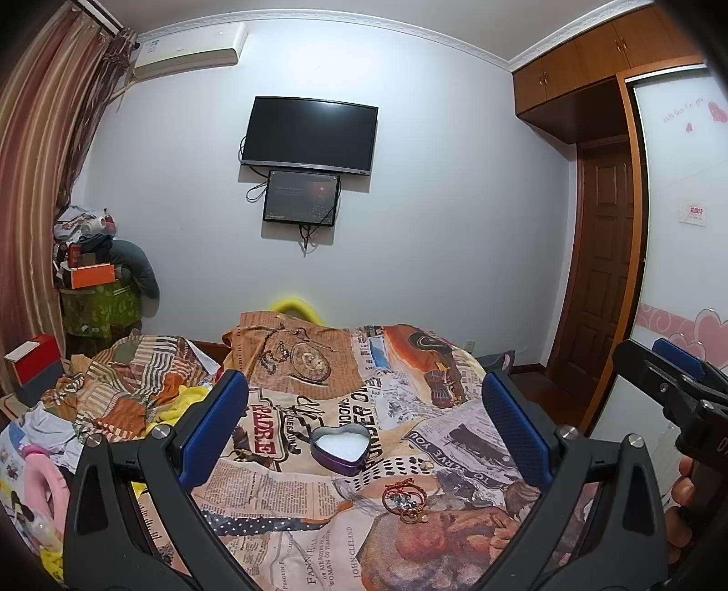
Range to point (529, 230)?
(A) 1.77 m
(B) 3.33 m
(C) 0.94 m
A
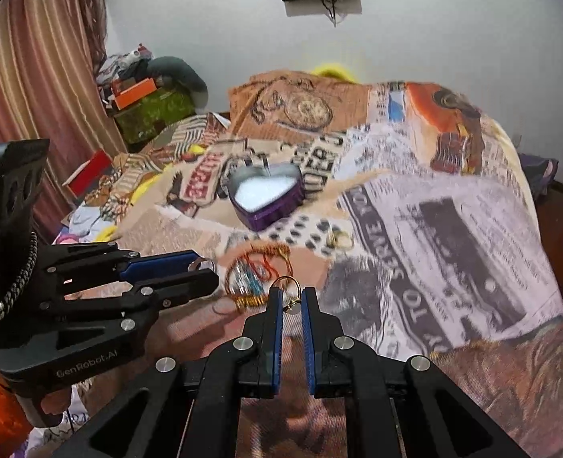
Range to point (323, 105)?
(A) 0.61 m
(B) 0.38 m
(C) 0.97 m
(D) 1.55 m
A
